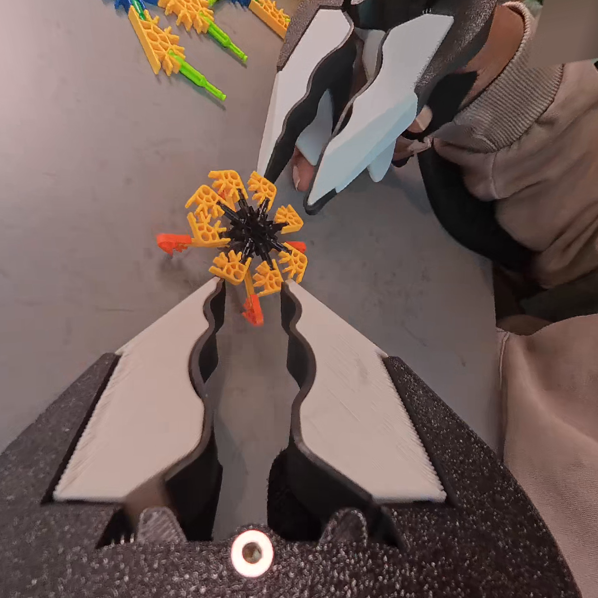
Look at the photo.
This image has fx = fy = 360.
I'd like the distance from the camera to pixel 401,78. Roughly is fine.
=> 7 inches
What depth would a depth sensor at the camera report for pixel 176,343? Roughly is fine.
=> 4 inches
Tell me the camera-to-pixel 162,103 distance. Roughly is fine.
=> 8 inches
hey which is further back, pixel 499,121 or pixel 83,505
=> pixel 499,121
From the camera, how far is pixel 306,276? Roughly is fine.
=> 8 inches
